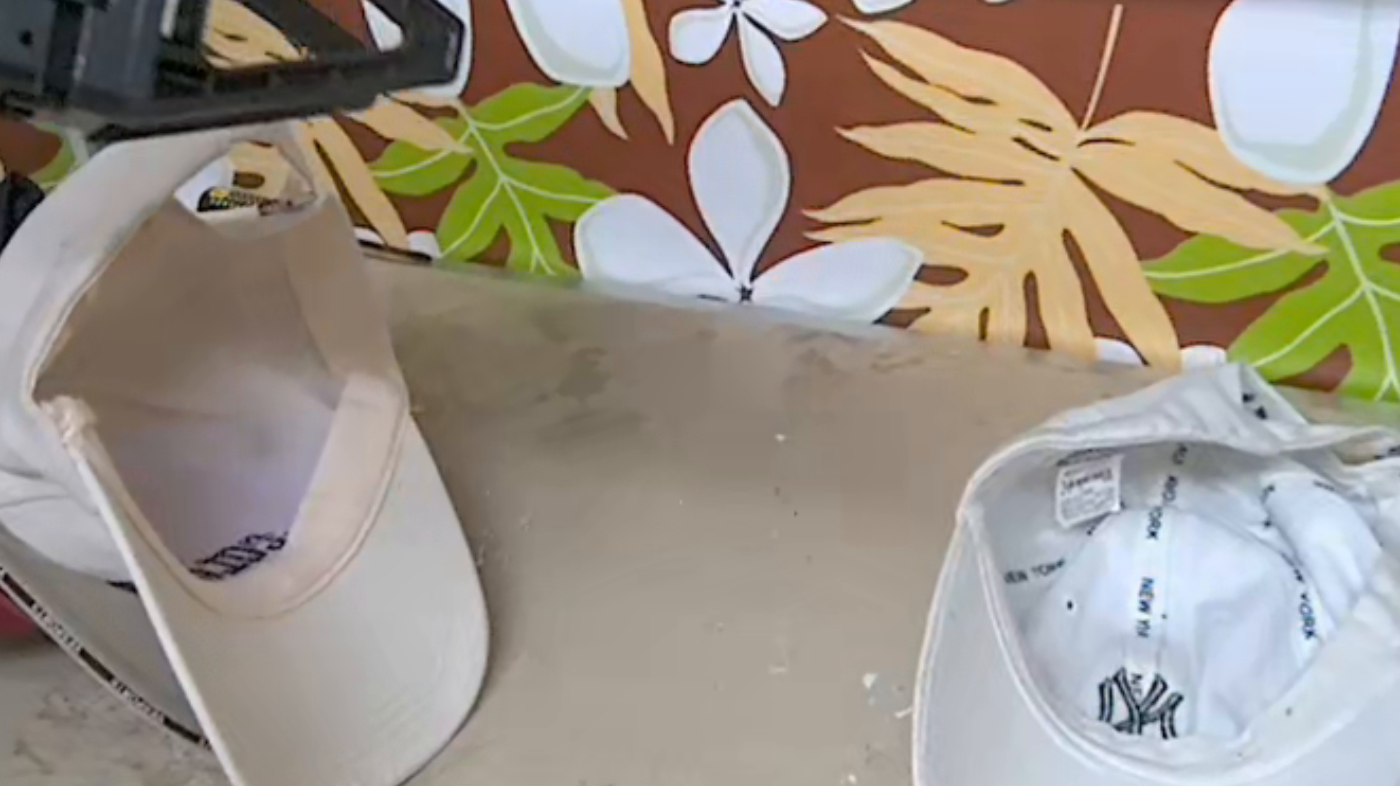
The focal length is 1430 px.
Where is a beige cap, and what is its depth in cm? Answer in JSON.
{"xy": [187, 437], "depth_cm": 61.7}
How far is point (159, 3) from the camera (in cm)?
29.8
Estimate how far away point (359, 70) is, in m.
0.34
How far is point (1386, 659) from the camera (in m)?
0.50
